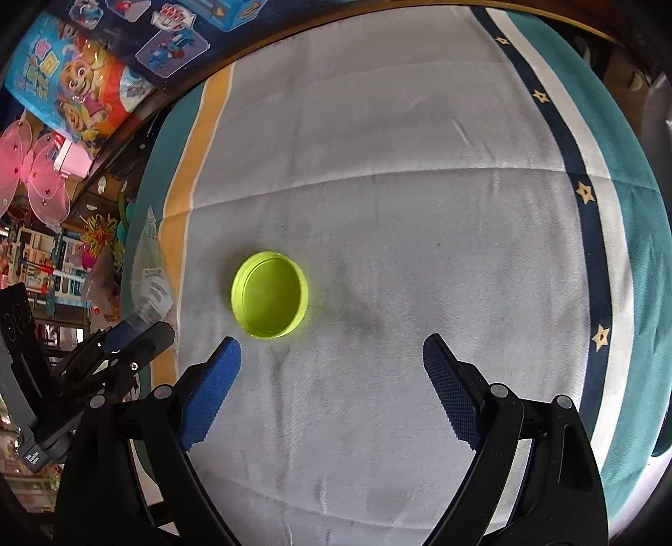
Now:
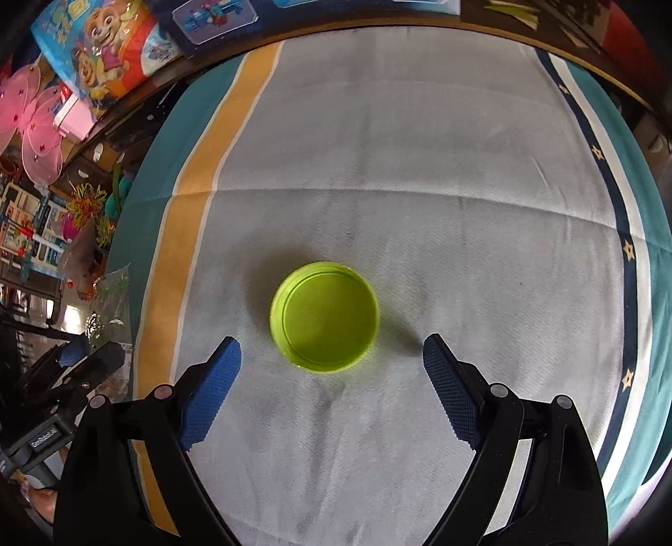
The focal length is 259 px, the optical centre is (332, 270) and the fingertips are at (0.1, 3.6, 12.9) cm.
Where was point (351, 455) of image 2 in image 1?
[303, 410]
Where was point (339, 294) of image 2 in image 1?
[278, 275]
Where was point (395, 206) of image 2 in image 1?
[318, 196]
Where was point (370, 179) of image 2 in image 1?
[298, 177]
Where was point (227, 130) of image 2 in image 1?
[197, 154]
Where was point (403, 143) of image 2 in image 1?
[326, 138]
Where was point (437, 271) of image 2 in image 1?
[353, 245]
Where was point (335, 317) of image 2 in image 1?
[277, 295]
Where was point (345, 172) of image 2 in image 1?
[280, 175]
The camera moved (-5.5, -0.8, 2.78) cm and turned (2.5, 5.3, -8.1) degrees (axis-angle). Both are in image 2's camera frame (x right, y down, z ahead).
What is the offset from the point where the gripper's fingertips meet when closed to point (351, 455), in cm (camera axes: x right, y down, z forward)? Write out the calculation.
Match in image 1: (303, 410)
Lens distortion: too large to triangulate
Depth ≈ 11.2 cm
Right of the camera ≈ 1.0 cm
Down from the camera ≈ 9.9 cm
Offset = (right, down, depth) − fingertips = (1.0, 9.9, 11.2) − (0.1, 3.6, 12.9) = (0.9, 6.3, -1.7) cm
Would the fingertips close on that exact spot? no
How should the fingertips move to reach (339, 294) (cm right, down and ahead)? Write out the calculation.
Match in image 1: (278, 275)
Lens distortion: small
Without the rotation = (278, 275) rotated by (-2.5, -5.3, 8.1) degrees = (251, 277)
Parallax in x = 251 − 339 = -88 px
Pixels from centre = 251 − 332 = -81 px
Depth = (focal length × move right − pixels from centre × move ahead) / parallax = (259 × (-5.5) − (-81) × 2.78) / (-88) = (-1424.5 − (-225.18)) / (-88) = -1199.32 / (-88) = 13.6 cm
Right of the camera = (x − centre x) × depth / focal length = (339 − 332) × 13.6 / 259 = 0.4 cm
Down from the camera = (y − centre y) × depth / focal length = (294 − 270) × 13.6 / 259 = 1.3 cm
Offset = (right, down, depth) − fingertips = (0.4, 1.3, 13.6) − (0.1, 3.6, 12.9) = (0.3, -2.3, 0.7) cm
Would the fingertips close on that exact spot? no
